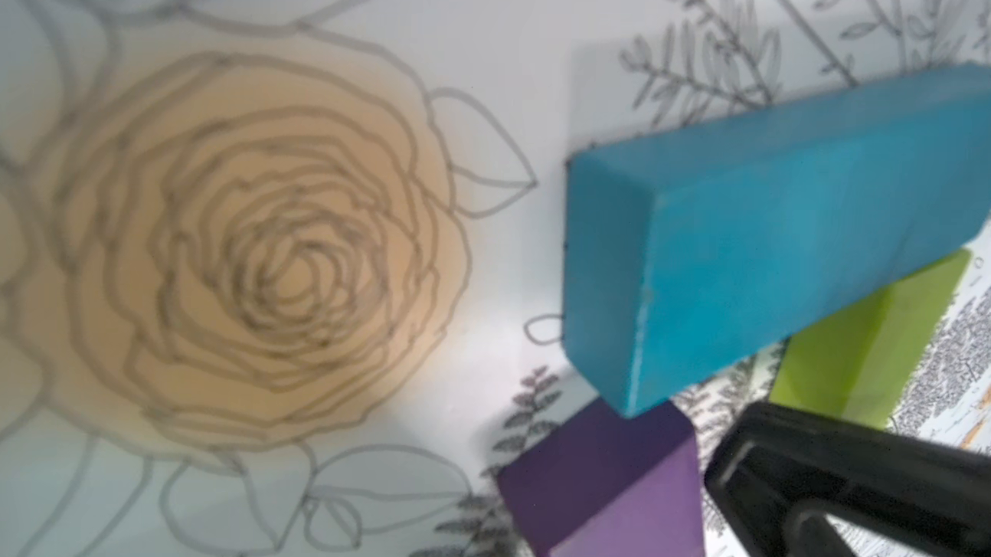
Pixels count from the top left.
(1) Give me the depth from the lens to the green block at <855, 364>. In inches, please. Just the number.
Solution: 3.9
